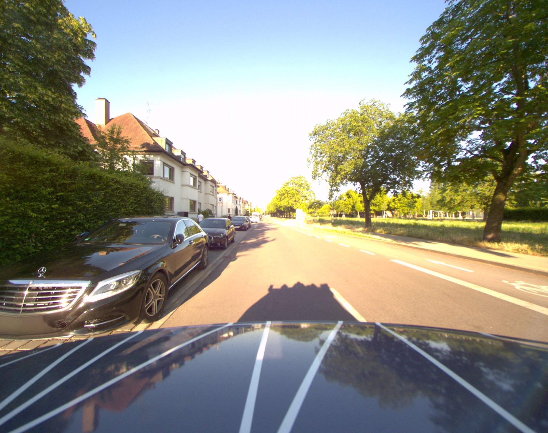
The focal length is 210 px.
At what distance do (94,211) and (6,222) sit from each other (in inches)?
101

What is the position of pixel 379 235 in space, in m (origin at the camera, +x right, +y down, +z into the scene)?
(7.06, 1.28, 14.43)

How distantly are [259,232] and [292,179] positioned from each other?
131 feet

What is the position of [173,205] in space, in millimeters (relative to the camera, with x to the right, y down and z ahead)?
(-10096, -1145, 21116)

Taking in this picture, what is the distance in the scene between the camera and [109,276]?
2689 mm

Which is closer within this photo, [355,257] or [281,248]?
[355,257]

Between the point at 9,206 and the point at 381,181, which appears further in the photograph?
the point at 381,181

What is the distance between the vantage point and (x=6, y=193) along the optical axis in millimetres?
4483

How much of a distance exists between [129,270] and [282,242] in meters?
10.3

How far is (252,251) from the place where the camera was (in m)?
9.94

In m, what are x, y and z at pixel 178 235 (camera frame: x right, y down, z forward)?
(-2.09, 0.41, 4.60)

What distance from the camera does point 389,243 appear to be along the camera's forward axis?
34.5 feet

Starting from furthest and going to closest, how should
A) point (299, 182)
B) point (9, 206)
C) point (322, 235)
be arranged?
1. point (299, 182)
2. point (322, 235)
3. point (9, 206)

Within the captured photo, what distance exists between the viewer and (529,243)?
9994 mm

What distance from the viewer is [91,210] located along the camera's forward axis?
696 cm

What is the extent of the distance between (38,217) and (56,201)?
1.99 ft

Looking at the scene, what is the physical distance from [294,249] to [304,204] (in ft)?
131

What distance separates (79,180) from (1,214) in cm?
230

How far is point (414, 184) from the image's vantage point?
16.4 metres

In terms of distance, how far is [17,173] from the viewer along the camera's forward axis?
473cm

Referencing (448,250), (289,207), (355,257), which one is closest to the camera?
(355,257)

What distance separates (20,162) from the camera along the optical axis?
477 centimetres

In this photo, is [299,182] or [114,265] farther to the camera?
[299,182]
